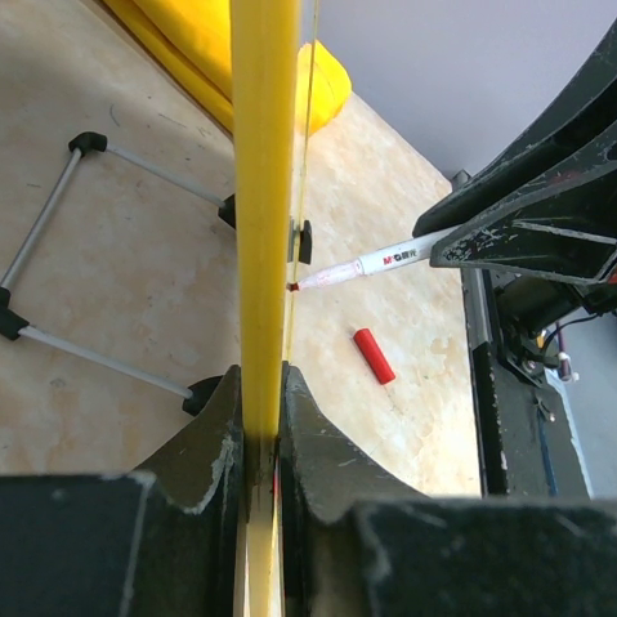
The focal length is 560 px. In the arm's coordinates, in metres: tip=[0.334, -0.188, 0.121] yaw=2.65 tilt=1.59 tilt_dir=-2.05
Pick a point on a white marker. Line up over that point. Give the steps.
White marker: at (410, 250)
Spot straight below the gripper: (106, 516)
Gap right in the picture ≈ 0.074 m
Gap up in the picture ≈ 0.094 m
Picture right, in the arm's axes = (cos(yaw), sin(yaw)) = (cos(2.65), sin(2.65)) = (-0.882, 0.472)
Picture up, in the arm's axes = (-sin(yaw), cos(yaw)) = (-0.472, -0.882)
Move = gap right × picture right + gap up × picture up = 0.074 × (-0.882, 0.472) + 0.094 × (-0.472, -0.882) = (-0.110, -0.048) m
New position = tip + move = (0.334, -0.188) + (-0.110, -0.048) = (0.224, -0.236) m
Length of the move = √((-0.110)² + (-0.048)²) = 0.120 m
Lined up before the move (within 0.02 m)? 0.120 ≥ 0.02, so no
